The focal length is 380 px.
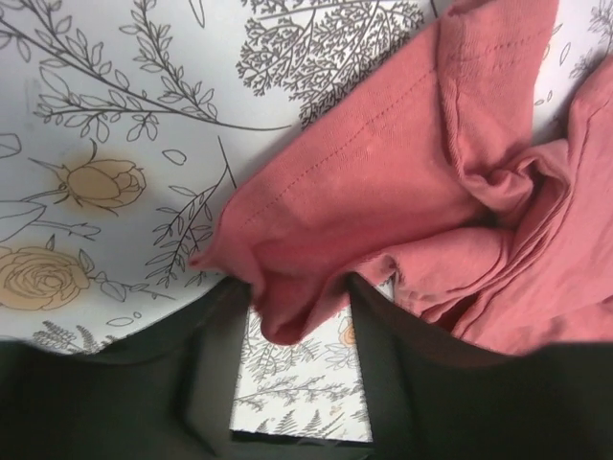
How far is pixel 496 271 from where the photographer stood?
169 millimetres

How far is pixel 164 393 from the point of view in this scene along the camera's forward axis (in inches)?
2.39

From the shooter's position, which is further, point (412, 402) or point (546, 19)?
point (546, 19)

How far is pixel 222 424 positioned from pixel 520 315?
21.3cm

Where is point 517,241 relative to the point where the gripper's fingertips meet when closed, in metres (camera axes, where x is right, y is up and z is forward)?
(0.097, 0.015, 0.014)

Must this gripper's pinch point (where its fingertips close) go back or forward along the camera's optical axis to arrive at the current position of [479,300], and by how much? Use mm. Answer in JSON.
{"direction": "forward", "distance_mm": 51}

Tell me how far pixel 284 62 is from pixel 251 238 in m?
0.058

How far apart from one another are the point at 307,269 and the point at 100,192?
0.242 feet

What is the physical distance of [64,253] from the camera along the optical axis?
0.363ft

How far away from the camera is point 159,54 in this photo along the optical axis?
3.46 inches

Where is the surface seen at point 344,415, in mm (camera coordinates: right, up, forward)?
(39, -157, 323)

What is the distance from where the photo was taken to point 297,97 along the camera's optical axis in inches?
4.35

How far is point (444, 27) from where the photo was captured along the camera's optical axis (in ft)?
0.362

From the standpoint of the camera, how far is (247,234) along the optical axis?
13.0cm

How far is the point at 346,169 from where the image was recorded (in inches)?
5.05

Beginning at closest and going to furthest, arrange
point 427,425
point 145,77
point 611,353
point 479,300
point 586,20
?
1. point 611,353
2. point 427,425
3. point 145,77
4. point 586,20
5. point 479,300

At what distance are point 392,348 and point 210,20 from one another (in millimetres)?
85

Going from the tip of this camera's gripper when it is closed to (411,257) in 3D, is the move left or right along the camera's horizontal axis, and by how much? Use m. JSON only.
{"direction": "right", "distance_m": 0.045}

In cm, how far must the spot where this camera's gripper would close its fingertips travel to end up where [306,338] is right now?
7.0

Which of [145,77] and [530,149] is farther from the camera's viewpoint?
[530,149]

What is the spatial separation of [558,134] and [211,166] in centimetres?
17.0

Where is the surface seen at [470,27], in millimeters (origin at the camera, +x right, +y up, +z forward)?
(50, 60, 108)

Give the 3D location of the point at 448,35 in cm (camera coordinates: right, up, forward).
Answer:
(4.5, 5.9, 11.1)

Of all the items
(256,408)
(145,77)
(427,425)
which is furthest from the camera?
(256,408)

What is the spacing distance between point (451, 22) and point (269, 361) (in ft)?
0.573

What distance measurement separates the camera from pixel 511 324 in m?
0.241

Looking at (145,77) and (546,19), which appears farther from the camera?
(546,19)
